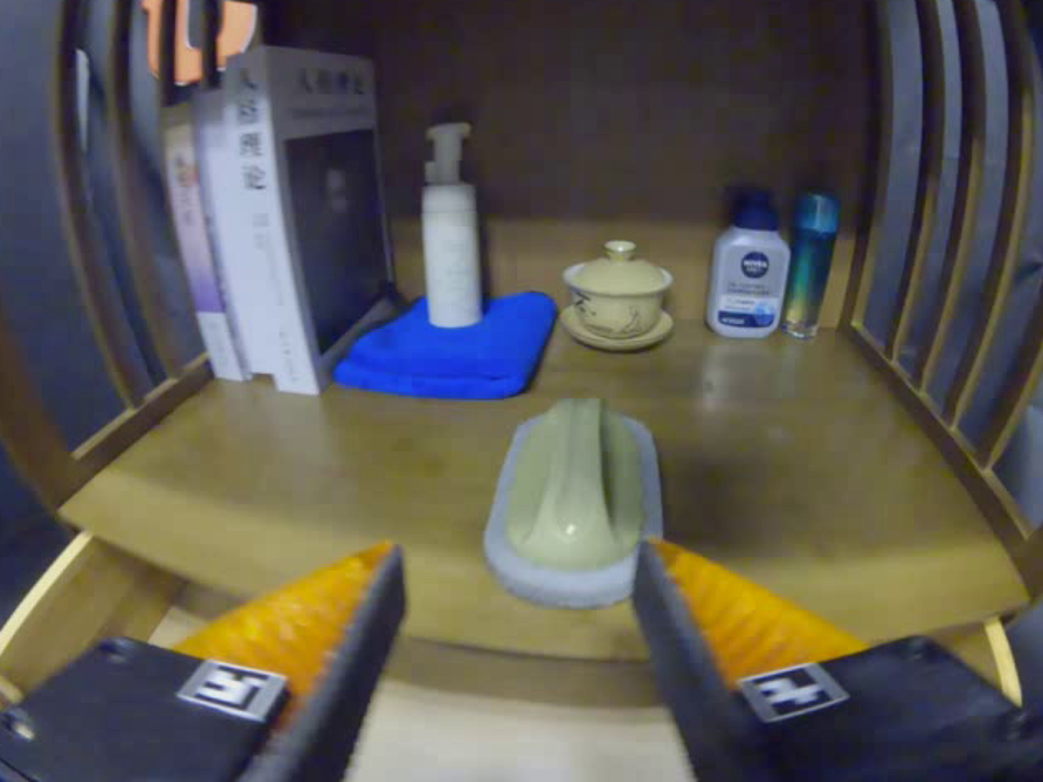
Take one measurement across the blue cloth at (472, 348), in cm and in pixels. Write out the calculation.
Real span ≈ 14.5 cm
Opposite edges: (343, 359), (544, 342)
Span in pixels = sqrt((544 - 343)^2 + (359 - 342)^2) = 202 px
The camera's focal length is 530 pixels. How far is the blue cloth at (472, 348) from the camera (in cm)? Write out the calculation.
Distance from the camera = focal length * real span / span in pixels = 530 * 14.5 / 202 = 38.0 cm
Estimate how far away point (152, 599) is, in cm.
21.8
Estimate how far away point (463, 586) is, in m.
0.198
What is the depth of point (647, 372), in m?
0.371
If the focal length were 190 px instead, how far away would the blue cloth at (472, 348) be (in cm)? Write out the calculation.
Distance from the camera = focal length * real span / span in pixels = 190 * 14.5 / 202 = 13.6 cm
